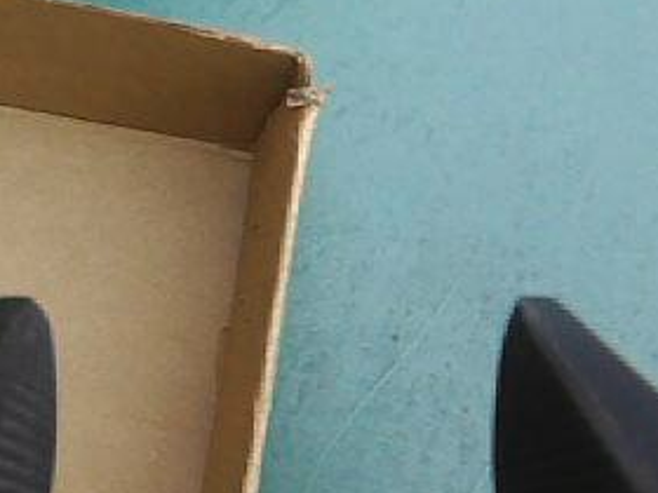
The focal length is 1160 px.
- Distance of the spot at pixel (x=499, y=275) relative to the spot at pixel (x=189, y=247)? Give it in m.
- approx. 0.104 m
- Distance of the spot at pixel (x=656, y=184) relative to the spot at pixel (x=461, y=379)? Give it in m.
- approx. 0.097 m
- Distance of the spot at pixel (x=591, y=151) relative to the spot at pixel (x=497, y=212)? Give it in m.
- approx. 0.040 m
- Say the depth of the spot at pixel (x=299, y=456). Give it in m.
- approx. 0.385 m
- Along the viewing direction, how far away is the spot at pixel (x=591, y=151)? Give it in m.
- approx. 0.410 m
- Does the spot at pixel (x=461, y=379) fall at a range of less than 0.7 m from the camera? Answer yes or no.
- yes
